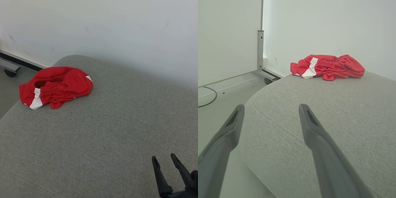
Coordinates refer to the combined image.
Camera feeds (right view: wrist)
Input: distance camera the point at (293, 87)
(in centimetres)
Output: Close to 38.1 cm.
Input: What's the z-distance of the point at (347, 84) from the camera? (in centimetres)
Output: Maybe 42.3 cm.
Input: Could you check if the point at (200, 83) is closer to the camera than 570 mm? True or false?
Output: false
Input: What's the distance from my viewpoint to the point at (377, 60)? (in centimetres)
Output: Approximately 71.5 cm.
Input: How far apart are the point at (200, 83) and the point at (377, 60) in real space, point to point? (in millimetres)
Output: The distance is about 959 mm.
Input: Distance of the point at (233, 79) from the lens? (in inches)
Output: I'd say 37.5 in.
